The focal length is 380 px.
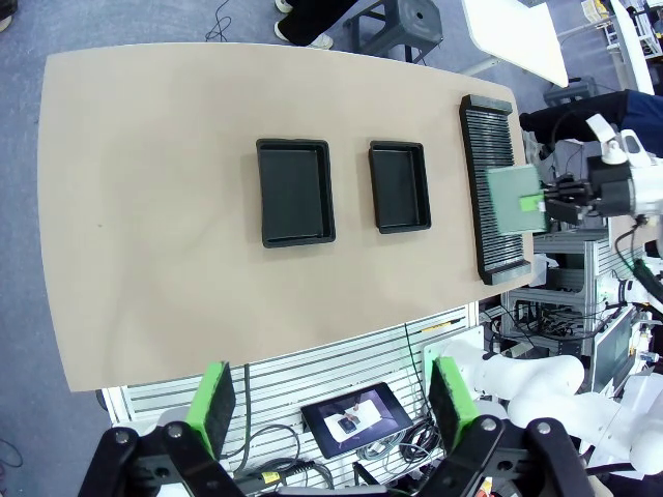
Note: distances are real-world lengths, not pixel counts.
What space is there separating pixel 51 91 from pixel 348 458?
1084 millimetres

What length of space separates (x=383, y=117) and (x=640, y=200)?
540mm

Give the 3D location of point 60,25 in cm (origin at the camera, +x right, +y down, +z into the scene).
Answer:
(-114.8, -96.4, 105.4)

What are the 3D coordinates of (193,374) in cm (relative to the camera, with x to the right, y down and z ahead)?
(-24.4, 21.3, 60.4)

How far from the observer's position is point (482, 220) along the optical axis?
2.896 ft

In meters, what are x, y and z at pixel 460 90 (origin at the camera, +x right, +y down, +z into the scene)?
(0.334, -0.423, 0.873)

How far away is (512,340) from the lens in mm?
2099

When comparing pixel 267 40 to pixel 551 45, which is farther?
pixel 267 40

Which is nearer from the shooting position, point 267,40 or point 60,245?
point 60,245

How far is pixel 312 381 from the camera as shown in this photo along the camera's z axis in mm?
859

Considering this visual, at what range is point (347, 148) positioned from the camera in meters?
0.728

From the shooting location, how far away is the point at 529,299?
6.412 feet

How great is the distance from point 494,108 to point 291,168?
58.1 cm

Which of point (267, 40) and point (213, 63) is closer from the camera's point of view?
point (213, 63)

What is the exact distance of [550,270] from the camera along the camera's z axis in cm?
211.9

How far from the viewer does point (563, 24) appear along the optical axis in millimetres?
2956

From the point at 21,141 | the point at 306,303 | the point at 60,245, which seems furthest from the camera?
the point at 21,141

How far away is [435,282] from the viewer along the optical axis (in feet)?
2.767

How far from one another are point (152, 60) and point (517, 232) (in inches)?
27.00

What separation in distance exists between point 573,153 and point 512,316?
1.775 metres

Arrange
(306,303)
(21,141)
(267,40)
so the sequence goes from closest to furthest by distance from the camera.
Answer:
(306,303)
(21,141)
(267,40)

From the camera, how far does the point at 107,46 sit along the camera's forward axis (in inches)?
46.21

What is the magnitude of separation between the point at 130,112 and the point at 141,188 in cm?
13.7
